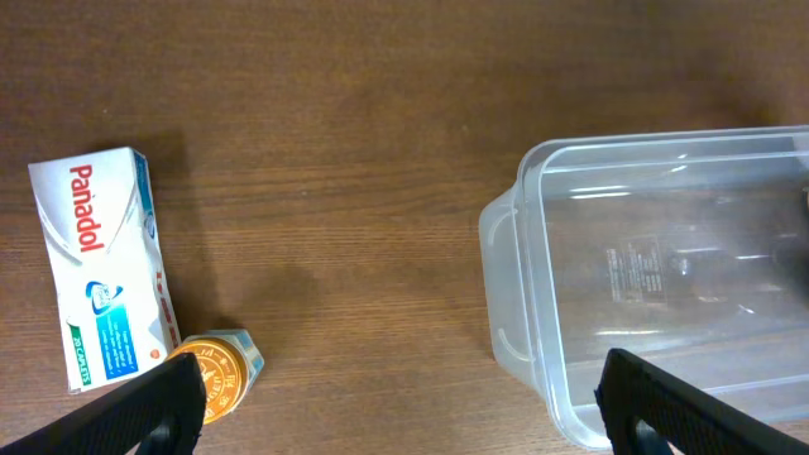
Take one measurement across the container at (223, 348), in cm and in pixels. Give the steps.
Actual size ≈ 3.6 cm
Opposite edges: (204, 333), (239, 402)
Apparent size = √((239 − 204)² + (402 − 333)²) = 77 px
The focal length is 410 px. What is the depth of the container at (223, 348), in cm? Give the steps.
Distance = focal length × actual size / apparent size = 410 × 3.6 / 77 = 19.2 cm
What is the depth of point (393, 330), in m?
0.258
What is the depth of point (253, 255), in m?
0.252
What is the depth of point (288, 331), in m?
0.248
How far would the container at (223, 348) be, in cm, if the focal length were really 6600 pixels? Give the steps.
Distance = focal length × actual size / apparent size = 6600 × 3.6 / 77 = 308.6 cm
